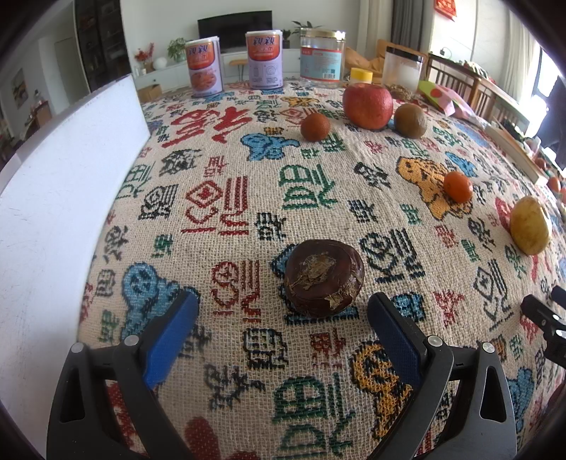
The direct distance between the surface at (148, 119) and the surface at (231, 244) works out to 33.2 centimetres.
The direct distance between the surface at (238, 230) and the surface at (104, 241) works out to 12.0 centimetres.
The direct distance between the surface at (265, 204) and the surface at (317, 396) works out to 12.7 centimetres.
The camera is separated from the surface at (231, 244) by 13.7 centimetres.
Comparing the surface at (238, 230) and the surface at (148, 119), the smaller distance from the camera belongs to the surface at (238, 230).
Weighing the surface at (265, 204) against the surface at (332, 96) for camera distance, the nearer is the surface at (265, 204).
